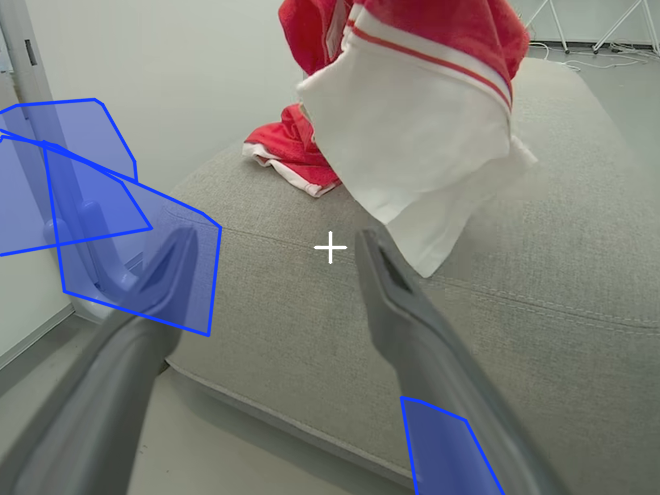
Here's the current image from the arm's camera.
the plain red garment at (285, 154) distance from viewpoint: 16.1 inches
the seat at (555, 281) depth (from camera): 12.5 inches
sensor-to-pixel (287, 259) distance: 14.1 inches
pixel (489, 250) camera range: 13.2 inches
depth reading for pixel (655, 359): 11.5 inches
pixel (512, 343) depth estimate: 12.2 inches
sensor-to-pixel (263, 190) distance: 15.9 inches
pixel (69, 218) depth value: 22.5 inches
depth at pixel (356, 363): 13.8 inches
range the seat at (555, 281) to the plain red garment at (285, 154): 10.1 inches
